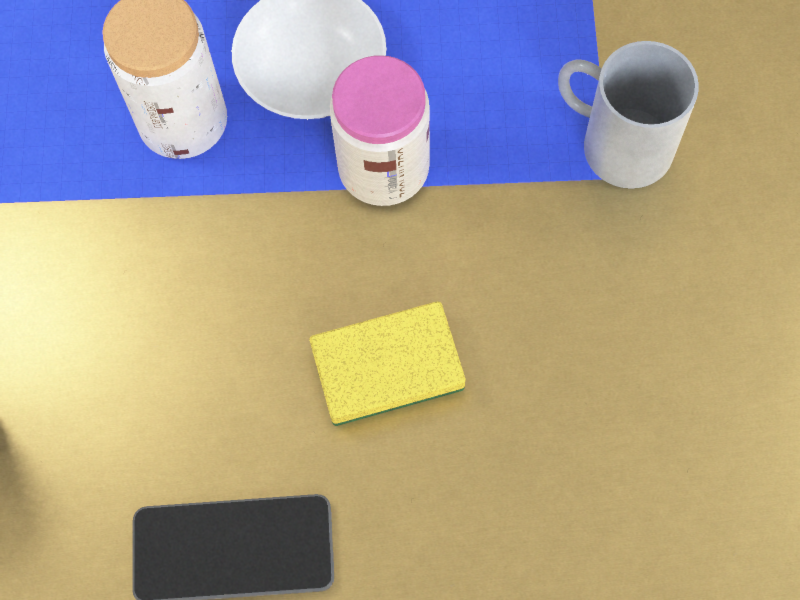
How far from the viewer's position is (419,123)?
1.045m

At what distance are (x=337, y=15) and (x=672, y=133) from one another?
333 millimetres

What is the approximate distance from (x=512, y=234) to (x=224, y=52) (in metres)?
0.316

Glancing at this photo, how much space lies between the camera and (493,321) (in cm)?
110.6

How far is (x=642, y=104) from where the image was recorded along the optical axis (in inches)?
45.54

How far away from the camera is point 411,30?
3.955ft

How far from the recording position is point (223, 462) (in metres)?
1.069

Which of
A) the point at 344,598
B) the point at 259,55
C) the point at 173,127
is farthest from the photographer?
the point at 259,55

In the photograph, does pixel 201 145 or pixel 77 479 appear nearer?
pixel 77 479

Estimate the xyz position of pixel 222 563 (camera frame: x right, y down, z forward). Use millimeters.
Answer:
(-140, 207, 1032)

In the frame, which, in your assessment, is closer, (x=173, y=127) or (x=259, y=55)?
(x=173, y=127)

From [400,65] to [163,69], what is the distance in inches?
7.34

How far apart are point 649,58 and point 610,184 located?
0.119 metres

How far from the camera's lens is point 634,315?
3.627 ft

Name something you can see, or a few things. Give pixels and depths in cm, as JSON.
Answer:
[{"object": "mug", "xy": [640, 97], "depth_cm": 114.7}]

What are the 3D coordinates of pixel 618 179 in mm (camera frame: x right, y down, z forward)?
(189, -104, 1133)

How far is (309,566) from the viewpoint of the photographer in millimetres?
1029

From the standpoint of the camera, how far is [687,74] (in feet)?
3.503
